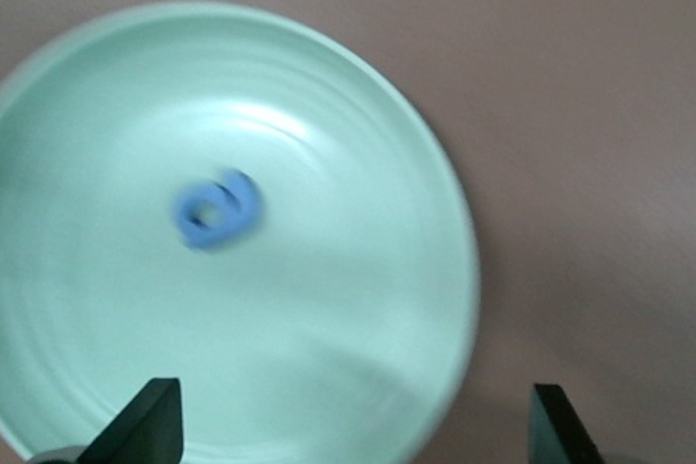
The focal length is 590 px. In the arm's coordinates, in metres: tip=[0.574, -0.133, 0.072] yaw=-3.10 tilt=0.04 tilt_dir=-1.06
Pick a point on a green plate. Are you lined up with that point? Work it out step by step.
Green plate: pixel (316, 333)
Spot straight below the gripper: (371, 333)
Offset right in the picture ≈ -0.022 m
Offset up in the picture ≈ 0.000 m
Picture right, in the arm's axes = (cos(yaw), sin(yaw)) = (cos(-3.10), sin(-3.10)) = (-0.999, -0.042)
Picture up, in the arm's axes = (-sin(yaw), cos(yaw)) = (0.042, -0.999)
Move = offset right * picture right + offset up * picture up = -0.022 * (-0.999, -0.042) + 0.000 * (0.042, -0.999) = (0.022, 0.001) m
New position = tip + move = (0.574, -0.133) + (0.022, 0.001) = (0.596, -0.132) m
Distance to move = sqrt(0.022^2 + 0.001^2) = 0.022 m
Lined up (within 0.02 m)? 0.022 >= 0.02, so no
